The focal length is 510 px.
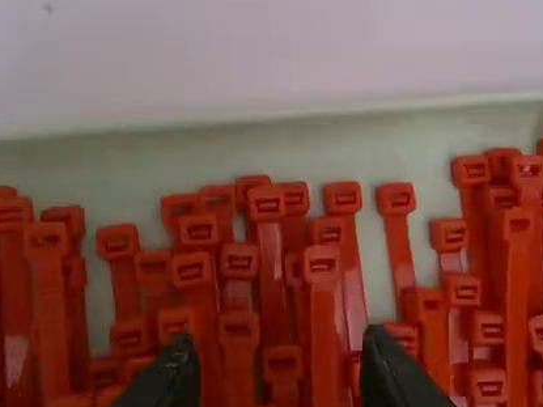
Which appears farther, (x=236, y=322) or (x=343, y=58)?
(x=343, y=58)

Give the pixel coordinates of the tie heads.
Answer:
[266, 203]

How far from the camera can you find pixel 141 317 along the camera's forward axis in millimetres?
122

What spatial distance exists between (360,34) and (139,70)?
6.4 centimetres

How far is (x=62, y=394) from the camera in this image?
0.113m

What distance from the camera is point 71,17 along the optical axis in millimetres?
140

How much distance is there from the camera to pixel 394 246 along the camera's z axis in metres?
0.133

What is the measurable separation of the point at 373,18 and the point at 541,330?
9.6 centimetres

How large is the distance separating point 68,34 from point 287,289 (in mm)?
92

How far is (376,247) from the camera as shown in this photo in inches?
5.28

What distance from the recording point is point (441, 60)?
147 millimetres

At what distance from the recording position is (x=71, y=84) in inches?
5.40

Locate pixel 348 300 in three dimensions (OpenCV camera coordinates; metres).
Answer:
(0.019, 0.024, 0.127)

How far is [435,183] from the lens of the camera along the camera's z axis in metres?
0.138

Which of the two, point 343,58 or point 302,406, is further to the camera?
point 343,58

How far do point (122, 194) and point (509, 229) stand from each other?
0.320ft

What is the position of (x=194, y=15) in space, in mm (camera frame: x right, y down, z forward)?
(-22, -54, 143)
